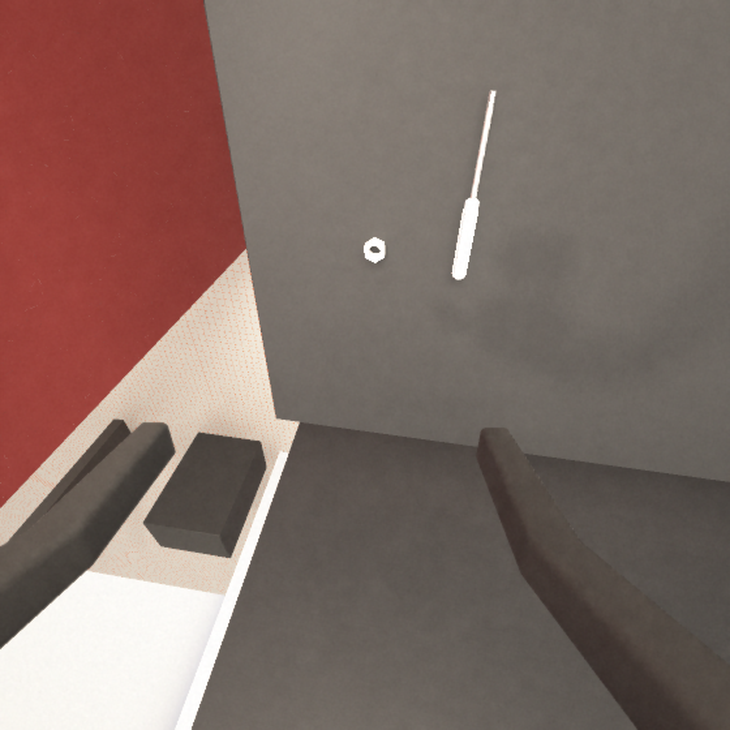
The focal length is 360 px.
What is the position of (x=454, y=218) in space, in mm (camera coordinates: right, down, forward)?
(82, -135, 331)

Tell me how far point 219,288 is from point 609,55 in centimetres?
131.4

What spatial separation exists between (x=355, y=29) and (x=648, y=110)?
0.222 meters

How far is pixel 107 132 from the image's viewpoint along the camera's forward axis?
1.746 ft

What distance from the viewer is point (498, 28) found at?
0.810 ft

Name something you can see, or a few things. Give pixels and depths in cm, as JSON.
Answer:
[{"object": "nut", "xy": [370, 254], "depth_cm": 35.9}, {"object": "screwdriver", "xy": [472, 201], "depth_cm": 31.0}]

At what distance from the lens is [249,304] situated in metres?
1.378

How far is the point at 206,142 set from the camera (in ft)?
2.572

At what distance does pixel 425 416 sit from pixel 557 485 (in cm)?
36.3

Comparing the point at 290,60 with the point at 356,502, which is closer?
the point at 290,60

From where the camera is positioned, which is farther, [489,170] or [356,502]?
[356,502]

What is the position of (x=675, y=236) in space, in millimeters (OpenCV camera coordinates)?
(273, -113, 316)

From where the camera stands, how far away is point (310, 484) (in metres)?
0.660

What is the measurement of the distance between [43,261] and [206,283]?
40.0 cm

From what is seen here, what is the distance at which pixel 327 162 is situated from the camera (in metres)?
0.315

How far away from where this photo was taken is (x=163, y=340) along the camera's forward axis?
5.136 ft

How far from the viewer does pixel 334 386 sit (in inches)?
19.52

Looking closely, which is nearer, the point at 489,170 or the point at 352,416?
the point at 489,170
